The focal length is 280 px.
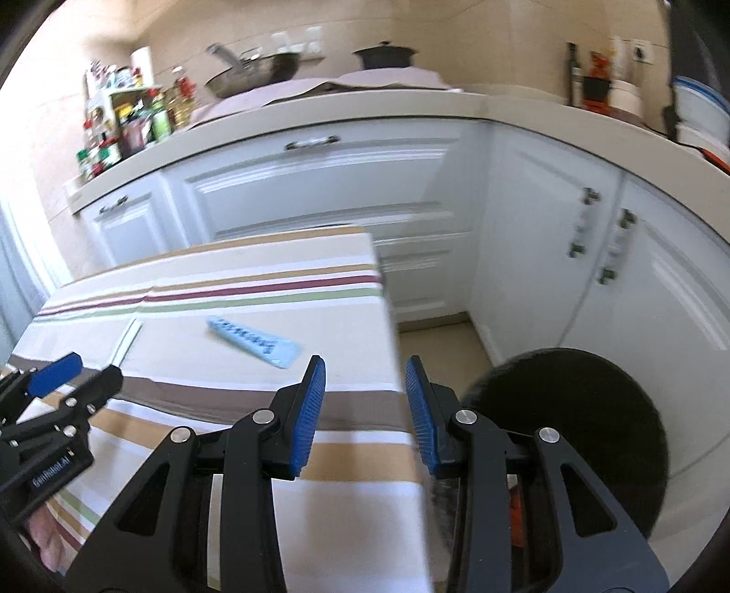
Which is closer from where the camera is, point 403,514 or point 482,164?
point 403,514

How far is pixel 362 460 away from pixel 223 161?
2.128 feet

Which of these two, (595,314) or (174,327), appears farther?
(595,314)

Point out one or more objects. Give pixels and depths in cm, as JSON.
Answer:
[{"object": "round black bin", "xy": [570, 434], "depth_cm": 25.7}, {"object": "floor", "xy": [438, 338], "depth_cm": 94.0}]

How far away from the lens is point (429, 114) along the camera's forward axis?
510mm

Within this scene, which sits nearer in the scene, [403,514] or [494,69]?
[403,514]

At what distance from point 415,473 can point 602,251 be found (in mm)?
399

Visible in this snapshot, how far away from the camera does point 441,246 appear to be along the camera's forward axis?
75.7 centimetres

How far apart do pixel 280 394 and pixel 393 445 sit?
0.278 ft

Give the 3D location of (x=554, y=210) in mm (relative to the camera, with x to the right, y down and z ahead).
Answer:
(336, -150, 405)

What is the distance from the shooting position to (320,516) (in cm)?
11.1

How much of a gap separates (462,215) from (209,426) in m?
0.718

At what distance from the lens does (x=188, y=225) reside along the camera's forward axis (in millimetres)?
623

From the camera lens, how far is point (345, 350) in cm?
20.1

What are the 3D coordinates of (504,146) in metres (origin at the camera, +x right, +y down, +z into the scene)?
(0.307, -0.329, 0.507)

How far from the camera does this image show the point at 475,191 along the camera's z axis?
2.140ft

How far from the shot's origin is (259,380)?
0.602 feet

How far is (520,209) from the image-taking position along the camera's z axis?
513 mm
